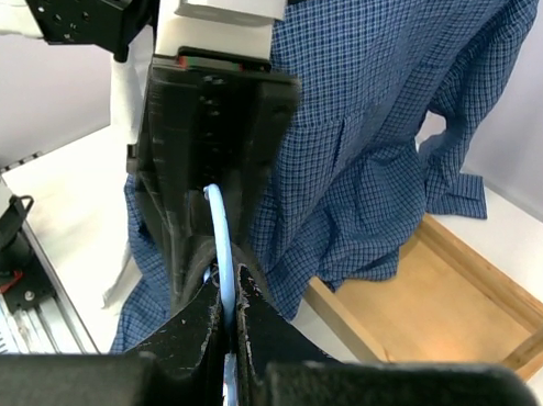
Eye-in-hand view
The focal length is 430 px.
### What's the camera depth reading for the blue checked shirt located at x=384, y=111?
0.554 m

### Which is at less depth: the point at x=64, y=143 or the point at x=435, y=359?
The point at x=435, y=359

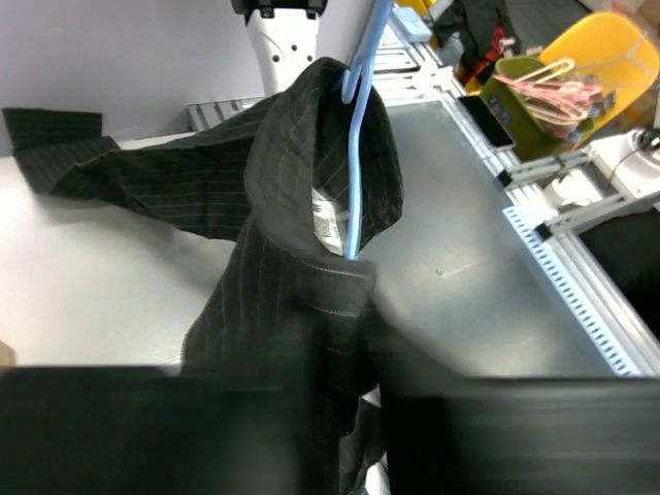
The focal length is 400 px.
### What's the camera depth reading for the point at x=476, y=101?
0.881 m

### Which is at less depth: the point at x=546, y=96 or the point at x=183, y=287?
The point at x=183, y=287

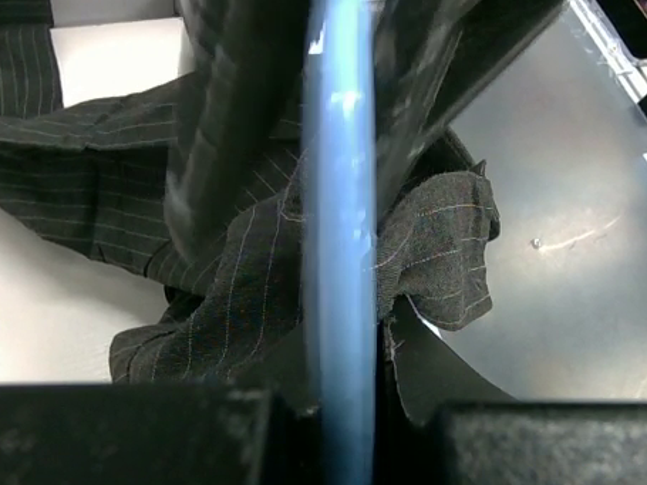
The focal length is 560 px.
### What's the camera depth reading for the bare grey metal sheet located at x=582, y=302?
0.529 m

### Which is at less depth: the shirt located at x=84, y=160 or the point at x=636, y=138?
The shirt located at x=84, y=160

